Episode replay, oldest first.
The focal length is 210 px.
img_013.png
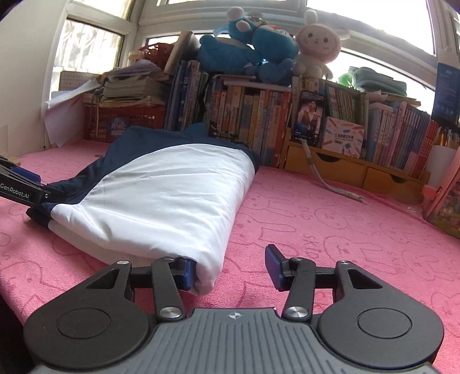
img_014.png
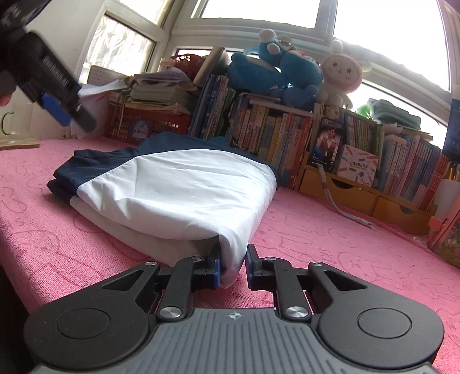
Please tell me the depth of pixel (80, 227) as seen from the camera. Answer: 0.157 m, roughly.
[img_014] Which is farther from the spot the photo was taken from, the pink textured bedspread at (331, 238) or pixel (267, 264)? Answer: The pink textured bedspread at (331, 238) is further away.
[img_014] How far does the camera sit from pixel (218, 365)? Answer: 0.037 m or so.
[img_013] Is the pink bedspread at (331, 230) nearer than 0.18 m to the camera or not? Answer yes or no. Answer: no
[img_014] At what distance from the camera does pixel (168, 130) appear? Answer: It's about 0.650 m away.
